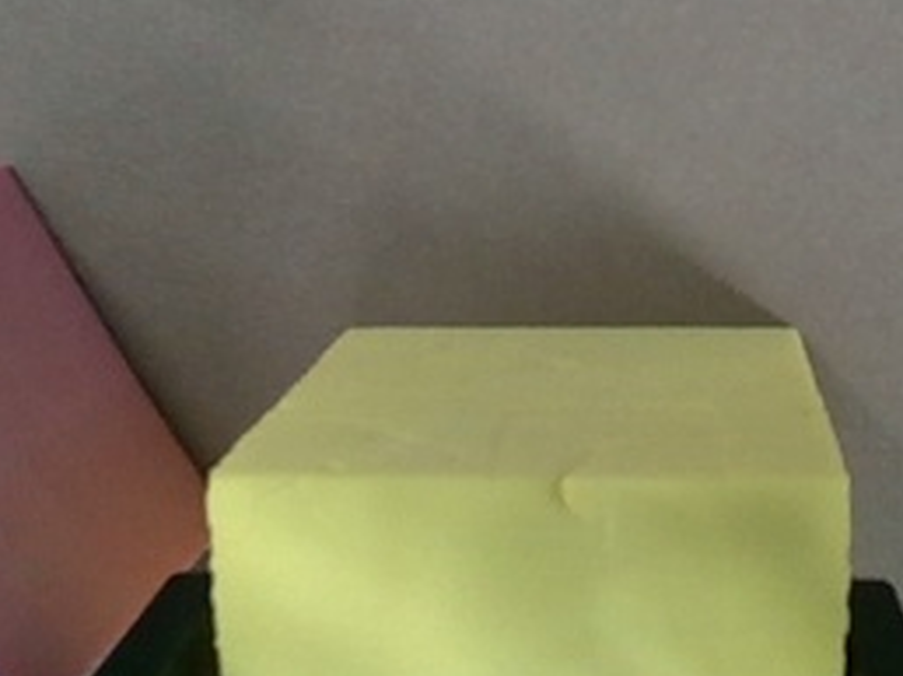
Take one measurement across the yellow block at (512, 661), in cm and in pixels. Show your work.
Actual size ≈ 6.0 cm
Edges: (218, 661), (845, 661)
Size in pixels = 845 - 218 = 627 px
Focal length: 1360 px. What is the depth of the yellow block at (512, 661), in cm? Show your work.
Distance = focal length * actual size / size in pixels = 1360 * 6.0 / 627 = 13.0 cm
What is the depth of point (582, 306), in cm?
18.9
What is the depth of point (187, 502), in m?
0.186
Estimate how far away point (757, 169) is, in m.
0.185
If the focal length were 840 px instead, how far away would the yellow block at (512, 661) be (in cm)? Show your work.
Distance = focal length * actual size / size in pixels = 840 * 6.0 / 627 = 8.0 cm
